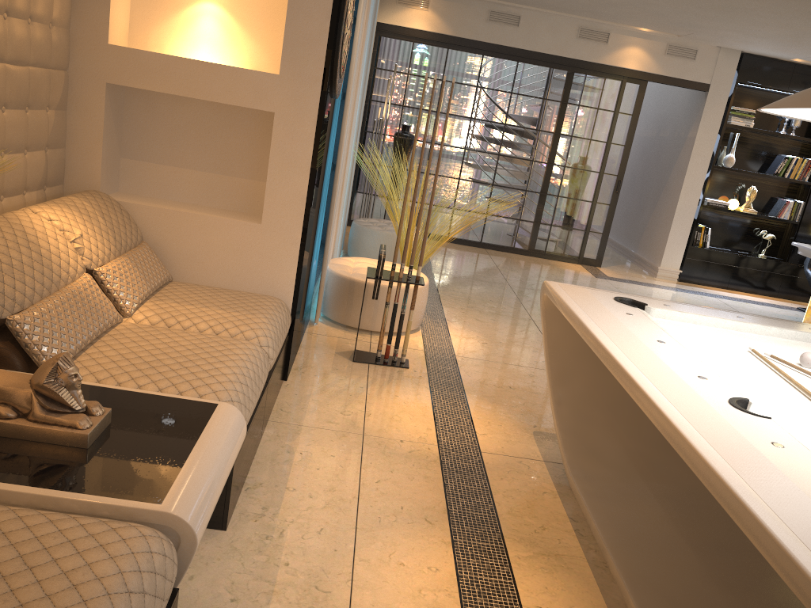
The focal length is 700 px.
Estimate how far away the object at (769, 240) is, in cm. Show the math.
Edge pixels: (765, 230), (763, 257)
True size: about 33.0 cm
Size in the image = sqrt((765 - 763)^2 + (257 - 230)^2) = 27 px
Distance from the camera = focal length * true size / size in the image = 700 * 33.0 / 27 = 855.6 cm
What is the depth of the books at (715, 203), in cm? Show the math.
Edge pixels: (704, 201), (728, 205)
True size: about 28.3 cm
Size in the image = sqrt((728 - 704)^2 + (205 - 201)^2) = 24 px
Distance from the camera = focal length * true size / size in the image = 700 * 28.3 / 24 = 825.4 cm
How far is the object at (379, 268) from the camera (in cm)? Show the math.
Edge pixels: (384, 244), (374, 299)
True size: about 31.4 cm
Size in the image = sqrt((384 - 374)^2 + (299 - 244)^2) = 56 px
Distance from the camera = focal length * true size / size in the image = 700 * 31.4 / 56 = 392.5 cm
